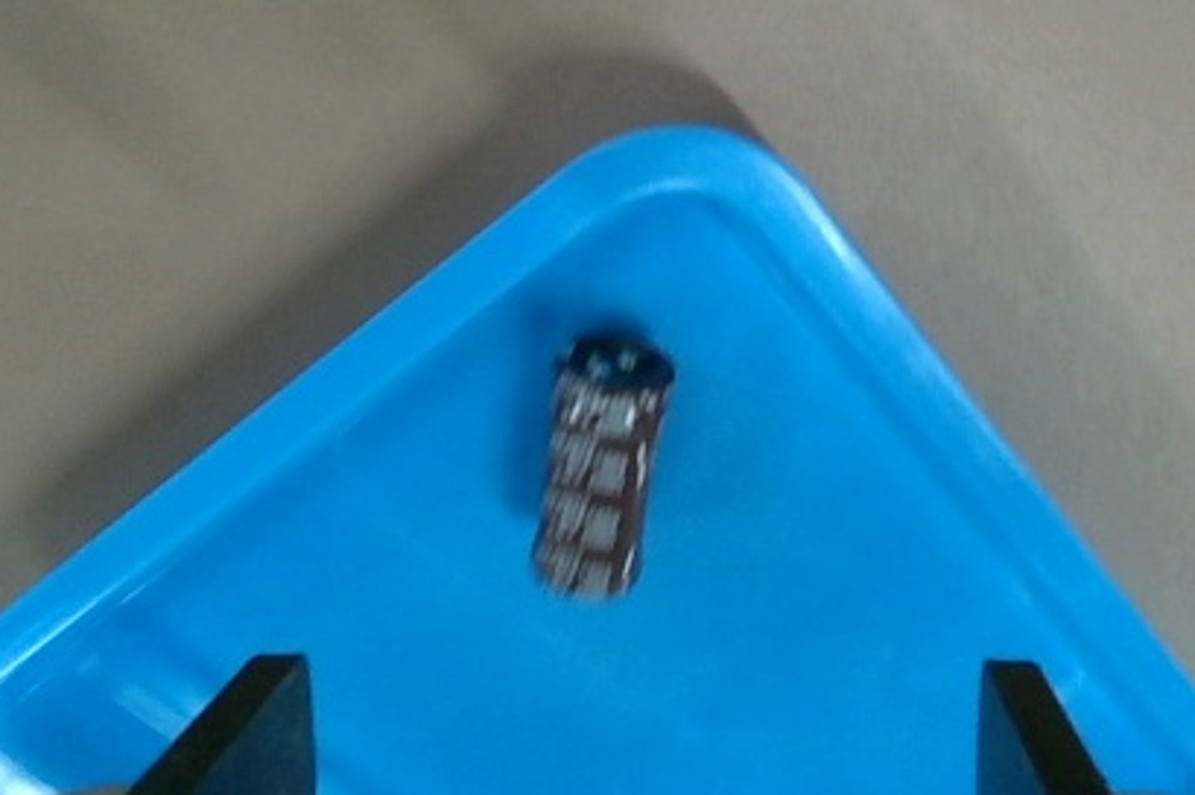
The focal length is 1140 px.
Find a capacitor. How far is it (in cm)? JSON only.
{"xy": [600, 469], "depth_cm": 26.8}
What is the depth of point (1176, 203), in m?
0.286
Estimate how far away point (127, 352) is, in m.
0.274
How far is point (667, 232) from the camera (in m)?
0.275
